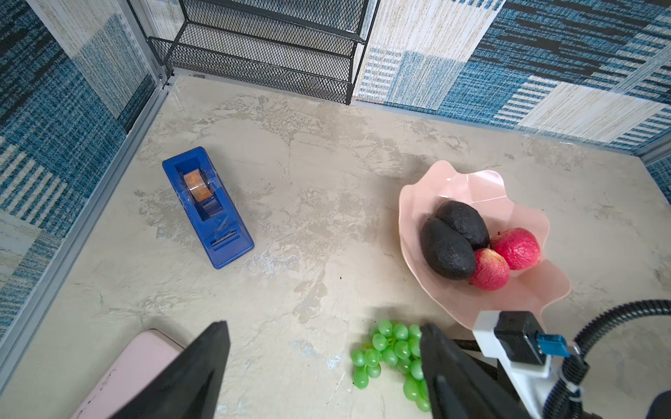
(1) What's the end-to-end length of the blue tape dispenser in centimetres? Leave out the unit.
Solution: 15.7
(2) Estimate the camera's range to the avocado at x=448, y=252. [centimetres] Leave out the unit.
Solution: 33.2
